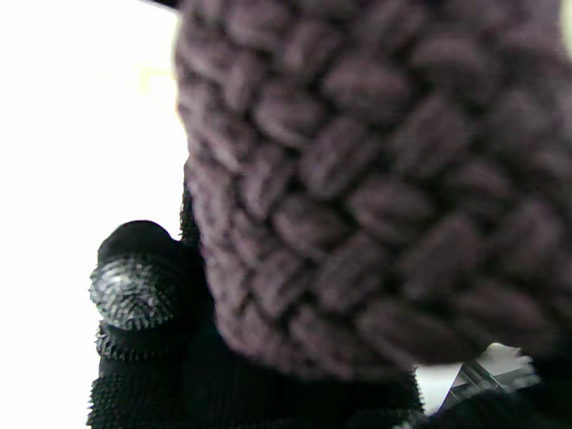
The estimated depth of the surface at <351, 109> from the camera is 2.4 in.
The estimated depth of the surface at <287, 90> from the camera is 2.5 in.
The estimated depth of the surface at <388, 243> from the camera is 2.5 in.
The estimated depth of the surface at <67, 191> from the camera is 17.8 in.
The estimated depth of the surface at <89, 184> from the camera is 18.2 in.
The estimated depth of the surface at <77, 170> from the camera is 17.8 in.
